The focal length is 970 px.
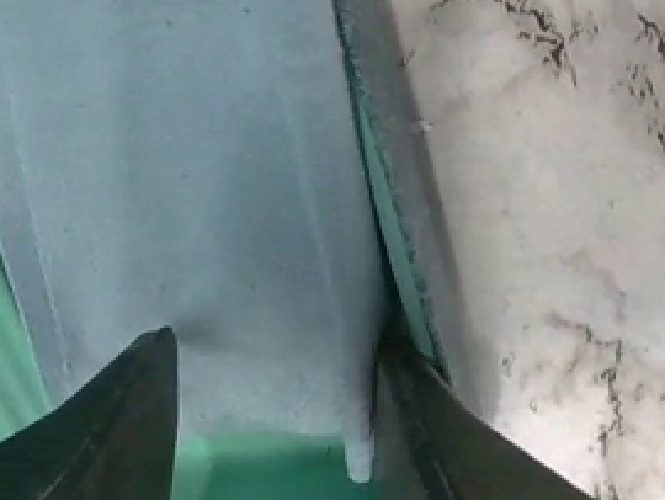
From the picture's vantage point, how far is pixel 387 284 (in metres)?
0.150

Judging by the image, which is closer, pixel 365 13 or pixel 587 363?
pixel 365 13

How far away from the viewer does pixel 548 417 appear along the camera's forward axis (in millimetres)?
159

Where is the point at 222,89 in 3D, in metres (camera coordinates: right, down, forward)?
(-0.016, -0.023, 0.136)

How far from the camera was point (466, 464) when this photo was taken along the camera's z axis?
9.3 centimetres

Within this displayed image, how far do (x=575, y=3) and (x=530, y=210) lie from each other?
0.031 meters

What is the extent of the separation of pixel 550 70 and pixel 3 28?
0.077 m

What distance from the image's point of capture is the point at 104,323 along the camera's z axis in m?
0.161

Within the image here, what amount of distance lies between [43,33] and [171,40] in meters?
0.019

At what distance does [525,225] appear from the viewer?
14.2cm

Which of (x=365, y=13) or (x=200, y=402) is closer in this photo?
(x=365, y=13)

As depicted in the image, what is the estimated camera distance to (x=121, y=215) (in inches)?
5.88

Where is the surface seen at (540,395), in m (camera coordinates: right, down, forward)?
(0.033, 0.023, 0.156)

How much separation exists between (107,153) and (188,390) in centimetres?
4.5

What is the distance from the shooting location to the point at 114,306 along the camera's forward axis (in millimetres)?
158

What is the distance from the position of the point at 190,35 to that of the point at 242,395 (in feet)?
0.205

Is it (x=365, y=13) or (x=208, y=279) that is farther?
(x=208, y=279)

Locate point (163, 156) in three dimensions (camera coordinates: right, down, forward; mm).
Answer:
(-25, -14, 143)

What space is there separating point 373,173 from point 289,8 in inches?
1.07

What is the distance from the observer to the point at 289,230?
0.144m

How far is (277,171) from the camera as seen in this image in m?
0.140
